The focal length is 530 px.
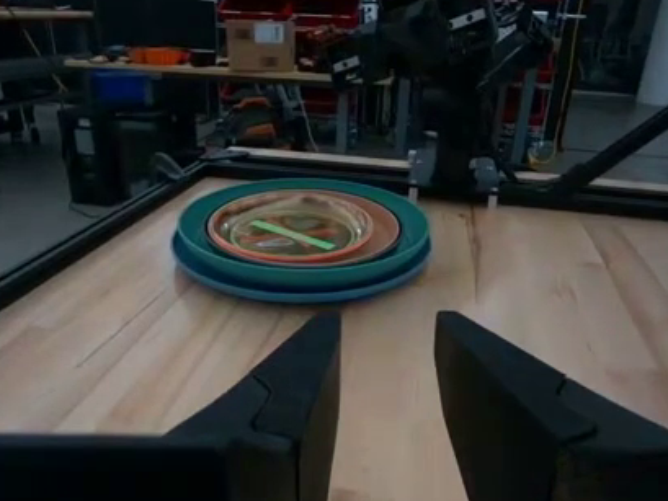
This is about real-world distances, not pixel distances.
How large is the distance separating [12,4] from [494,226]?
4.173 meters

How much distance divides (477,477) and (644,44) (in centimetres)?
621.1

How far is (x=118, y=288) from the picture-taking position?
48.3 centimetres

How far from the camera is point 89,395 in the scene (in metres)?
0.348

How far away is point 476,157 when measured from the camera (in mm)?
725

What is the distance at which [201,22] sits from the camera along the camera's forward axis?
13.995 feet

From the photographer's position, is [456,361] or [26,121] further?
[26,121]

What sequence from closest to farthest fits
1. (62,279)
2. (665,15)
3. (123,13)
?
(62,279)
(123,13)
(665,15)

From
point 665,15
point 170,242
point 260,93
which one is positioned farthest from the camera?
point 665,15

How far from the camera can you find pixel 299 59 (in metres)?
3.070

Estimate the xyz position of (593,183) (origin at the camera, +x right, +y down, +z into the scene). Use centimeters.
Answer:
(38.2, -9.8, 76.4)

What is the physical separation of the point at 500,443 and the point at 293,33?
3.063 metres

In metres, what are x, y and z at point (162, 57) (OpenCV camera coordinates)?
(-1.010, -1.137, 3.134)

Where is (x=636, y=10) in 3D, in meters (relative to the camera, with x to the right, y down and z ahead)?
(2.939, -2.333, 5.007)

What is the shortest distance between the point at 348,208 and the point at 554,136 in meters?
4.441

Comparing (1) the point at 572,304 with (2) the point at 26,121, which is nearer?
(1) the point at 572,304

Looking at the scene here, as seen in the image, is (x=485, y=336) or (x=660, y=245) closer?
(x=485, y=336)

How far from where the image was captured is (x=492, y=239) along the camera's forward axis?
61.4cm

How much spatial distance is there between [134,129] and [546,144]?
3.079 meters

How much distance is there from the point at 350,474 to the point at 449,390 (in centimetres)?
22.5

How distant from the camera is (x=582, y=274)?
1.754 feet

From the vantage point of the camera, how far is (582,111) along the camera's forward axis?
5.192 metres

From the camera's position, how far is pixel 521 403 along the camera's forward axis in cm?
6.6
